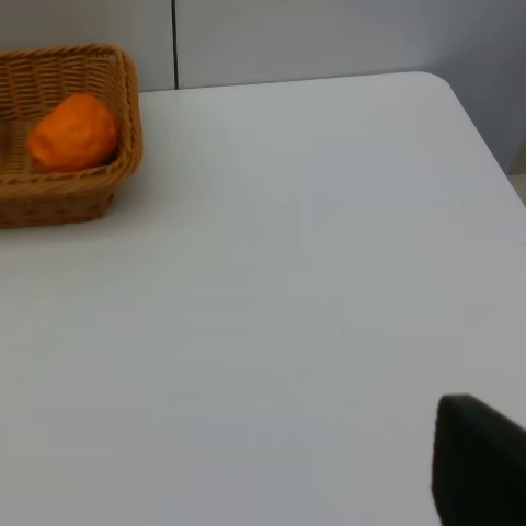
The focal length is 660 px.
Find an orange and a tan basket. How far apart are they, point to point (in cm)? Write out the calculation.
Orange: at (77, 137), depth ≈ 51.4 cm
Tan basket: at (3, 192), depth ≈ 48.6 cm
Offset in the image plane ≈ 6.7 cm
Depth offset = 51.4 - 48.6 = 2.8 cm
Straight-line distance = √(offset in the image plane² + depth offset²) = √(6.7² + 2.8²) = 7.3 cm
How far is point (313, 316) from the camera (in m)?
0.48
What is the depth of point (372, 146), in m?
0.62
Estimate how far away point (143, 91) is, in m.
0.70
